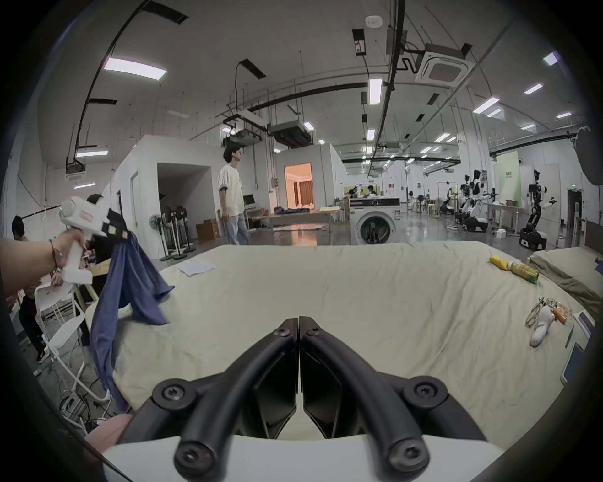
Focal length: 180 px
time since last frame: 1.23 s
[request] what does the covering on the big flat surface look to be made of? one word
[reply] Fabric
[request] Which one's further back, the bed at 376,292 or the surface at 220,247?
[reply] the surface at 220,247
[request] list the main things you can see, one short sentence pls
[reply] There's a sheet-covered surface, a blue cloth, a standing person, a front-loading washing machine, some bottles and ceiling lights.
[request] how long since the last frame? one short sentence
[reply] It has been 1.23 s since the last frame.
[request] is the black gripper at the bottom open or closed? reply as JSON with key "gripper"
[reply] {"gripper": "closed"}
